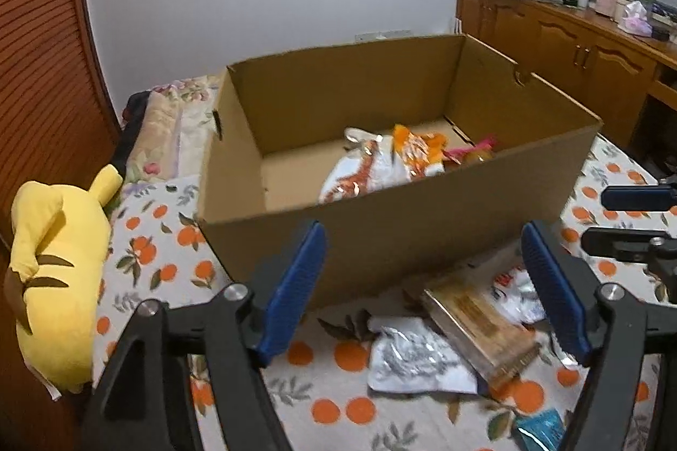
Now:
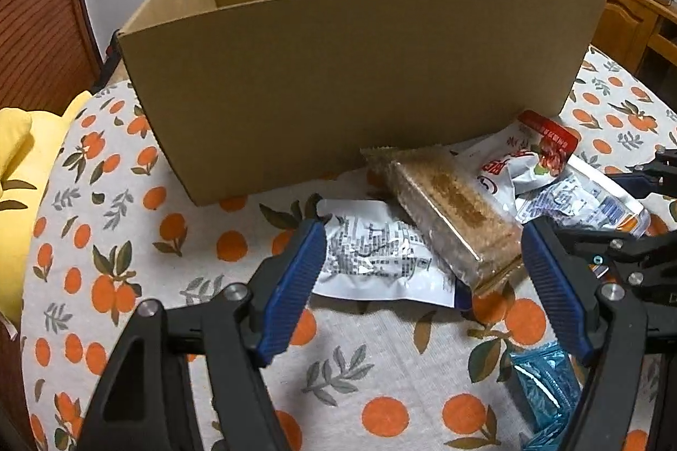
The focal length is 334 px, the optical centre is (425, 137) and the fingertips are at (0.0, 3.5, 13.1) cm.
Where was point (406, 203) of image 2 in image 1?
[437, 318]
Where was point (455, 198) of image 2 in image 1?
[474, 314]
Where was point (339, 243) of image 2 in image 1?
[389, 354]
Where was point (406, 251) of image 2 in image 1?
[440, 357]
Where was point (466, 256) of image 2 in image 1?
[484, 361]
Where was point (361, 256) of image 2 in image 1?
[407, 362]
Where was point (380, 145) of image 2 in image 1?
[412, 272]
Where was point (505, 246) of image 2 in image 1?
[513, 350]
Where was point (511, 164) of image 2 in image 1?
[518, 277]
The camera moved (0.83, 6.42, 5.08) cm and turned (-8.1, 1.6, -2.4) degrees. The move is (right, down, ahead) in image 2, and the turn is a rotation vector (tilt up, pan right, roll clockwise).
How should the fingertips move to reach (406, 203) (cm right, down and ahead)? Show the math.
In image 1: (437, 318)
Lens distortion: too large to triangulate
Depth ~ 17.6 cm
Right of the camera = (x - centre x) * depth / focal length = (406 - 425) * 17.6 / 334 = -1.0 cm
Down from the camera = (y - centre y) * depth / focal length = (203 - 137) * 17.6 / 334 = 3.5 cm
From the fingertips = (right, down, depth) - fingertips = (-1.0, 3.5, 17.6) - (0.0, 3.5, 13.1) = (-1.0, 0.0, 4.5) cm
Would the fingertips close on that exact spot? no
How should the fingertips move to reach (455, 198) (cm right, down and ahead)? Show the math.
In image 1: (474, 314)
Lens distortion: too large to triangulate
Depth ~ 17.3 cm
Right of the camera = (x - centre x) * depth / focal length = (455 - 425) * 17.3 / 334 = 1.6 cm
Down from the camera = (y - centre y) * depth / focal length = (198 - 137) * 17.3 / 334 = 3.2 cm
From the fingertips = (right, down, depth) - fingertips = (1.6, 3.2, 17.3) - (0.0, 3.5, 13.1) = (1.6, -0.3, 4.2) cm
Would the fingertips close on that exact spot? no
